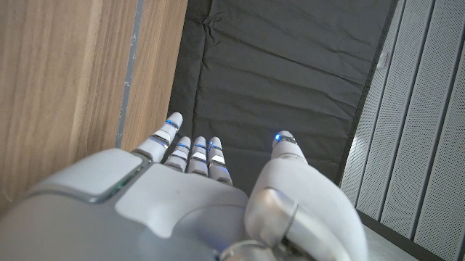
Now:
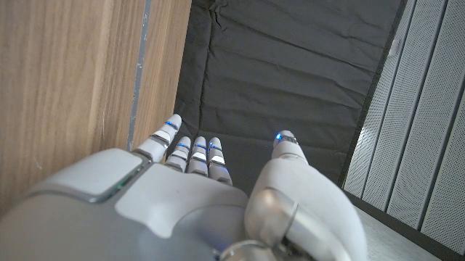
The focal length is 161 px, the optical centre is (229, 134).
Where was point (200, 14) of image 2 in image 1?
[193, 28]
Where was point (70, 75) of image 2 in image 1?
[48, 103]
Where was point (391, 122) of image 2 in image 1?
[381, 132]
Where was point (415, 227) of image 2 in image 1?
[408, 236]
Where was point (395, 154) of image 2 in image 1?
[387, 164]
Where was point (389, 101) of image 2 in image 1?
[380, 111]
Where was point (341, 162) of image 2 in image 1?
[333, 173]
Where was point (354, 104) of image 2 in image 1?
[345, 115]
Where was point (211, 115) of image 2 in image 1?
[204, 126]
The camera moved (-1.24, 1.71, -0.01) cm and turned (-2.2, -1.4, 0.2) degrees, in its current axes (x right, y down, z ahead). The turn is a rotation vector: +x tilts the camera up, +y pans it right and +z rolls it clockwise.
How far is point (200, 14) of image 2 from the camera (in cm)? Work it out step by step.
Match in image 1: (193, 28)
Lens distortion: small, but non-square pixels can throw off triangulation
Depth by eye ≈ 55.2 cm
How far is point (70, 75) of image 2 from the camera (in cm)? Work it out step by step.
Match in image 1: (48, 103)
Lens distortion: small, but non-square pixels can throw off triangulation
Depth by eye ≈ 13.2 cm
